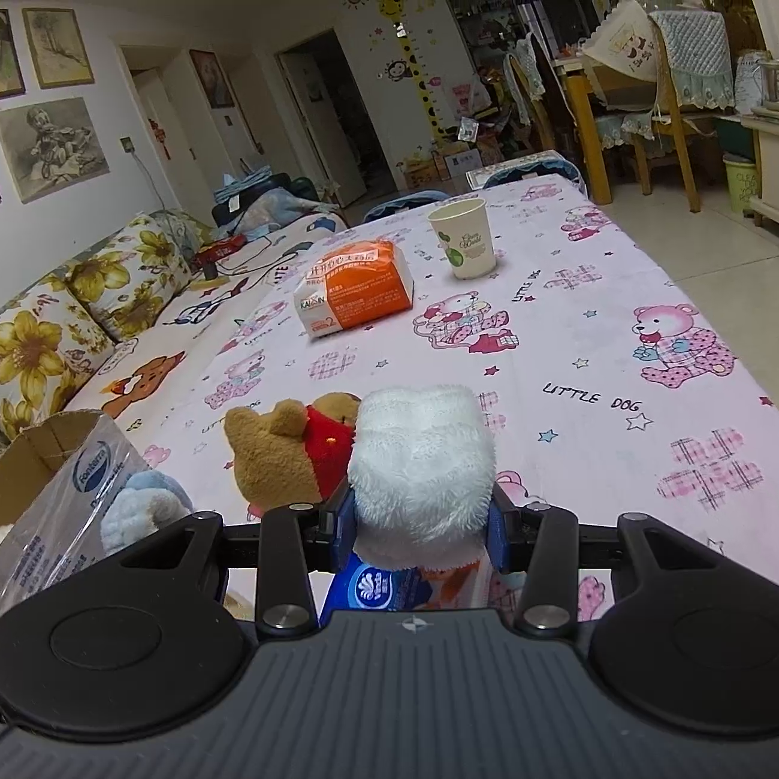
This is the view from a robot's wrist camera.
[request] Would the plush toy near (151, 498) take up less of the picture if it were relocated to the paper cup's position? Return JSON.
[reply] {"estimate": "yes"}
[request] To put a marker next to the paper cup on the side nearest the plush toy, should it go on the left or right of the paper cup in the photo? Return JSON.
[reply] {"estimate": "left"}
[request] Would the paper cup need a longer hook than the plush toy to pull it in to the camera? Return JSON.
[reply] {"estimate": "yes"}
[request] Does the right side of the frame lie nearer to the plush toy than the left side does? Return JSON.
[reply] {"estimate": "no"}
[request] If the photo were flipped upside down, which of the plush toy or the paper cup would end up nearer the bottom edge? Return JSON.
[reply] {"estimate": "the paper cup"}
